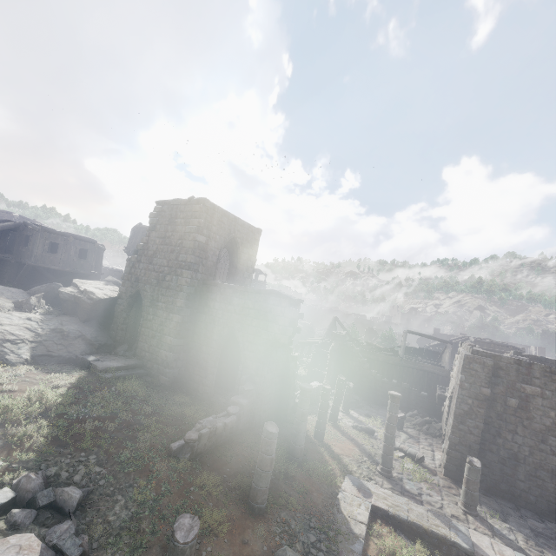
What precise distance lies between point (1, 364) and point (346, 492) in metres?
15.7

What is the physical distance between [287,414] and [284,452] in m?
3.64

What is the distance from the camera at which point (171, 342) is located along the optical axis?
15.0 m

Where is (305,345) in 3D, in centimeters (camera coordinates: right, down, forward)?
(351, 863, 3562)

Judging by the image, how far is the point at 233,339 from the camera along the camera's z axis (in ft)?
60.3

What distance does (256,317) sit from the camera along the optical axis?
14008mm

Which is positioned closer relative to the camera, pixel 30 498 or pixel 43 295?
pixel 30 498

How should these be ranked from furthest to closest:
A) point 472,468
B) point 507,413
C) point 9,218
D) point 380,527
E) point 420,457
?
point 9,218
point 420,457
point 507,413
point 472,468
point 380,527

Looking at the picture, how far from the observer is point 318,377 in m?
33.8

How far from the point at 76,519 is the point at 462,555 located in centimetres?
1222

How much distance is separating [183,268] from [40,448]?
940 centimetres

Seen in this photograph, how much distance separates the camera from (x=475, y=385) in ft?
47.6

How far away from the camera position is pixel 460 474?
14367 millimetres

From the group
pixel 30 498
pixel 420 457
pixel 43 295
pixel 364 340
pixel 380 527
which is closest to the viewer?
pixel 30 498

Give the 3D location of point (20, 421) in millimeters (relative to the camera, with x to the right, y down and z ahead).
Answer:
(-8057, 4497, 8695)

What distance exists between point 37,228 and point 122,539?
23687 millimetres

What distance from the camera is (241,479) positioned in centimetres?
975

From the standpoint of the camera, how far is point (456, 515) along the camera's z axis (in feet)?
38.2

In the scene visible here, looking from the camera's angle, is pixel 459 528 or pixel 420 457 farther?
pixel 420 457

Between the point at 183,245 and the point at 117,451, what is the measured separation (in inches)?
396

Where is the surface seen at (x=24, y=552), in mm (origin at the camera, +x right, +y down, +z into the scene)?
(-3121, 3378, 3426)

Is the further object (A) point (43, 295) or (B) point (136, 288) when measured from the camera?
(A) point (43, 295)

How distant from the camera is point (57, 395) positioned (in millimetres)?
10766
